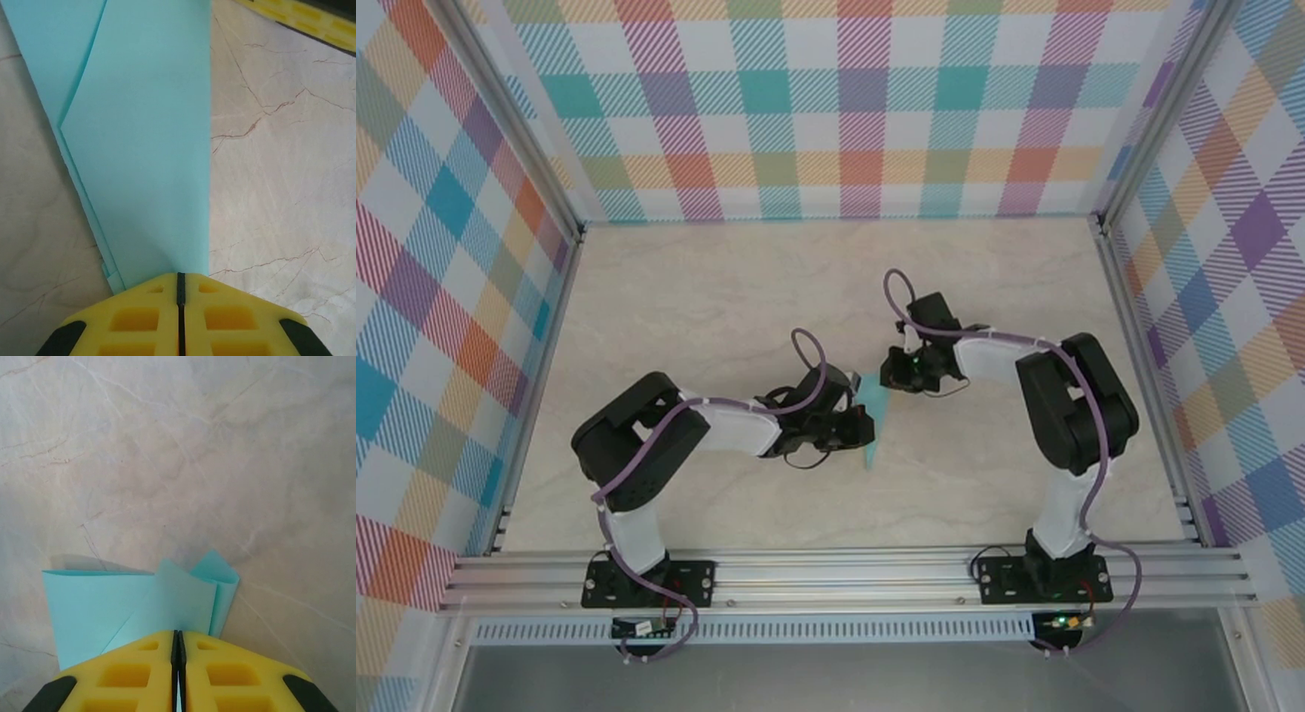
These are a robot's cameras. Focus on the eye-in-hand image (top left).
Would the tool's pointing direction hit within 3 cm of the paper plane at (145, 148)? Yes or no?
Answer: No.
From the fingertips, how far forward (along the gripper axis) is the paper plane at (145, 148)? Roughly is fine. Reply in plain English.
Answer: The approach-axis offset between the TCP and the paper plane at (145, 148) is 1 cm.
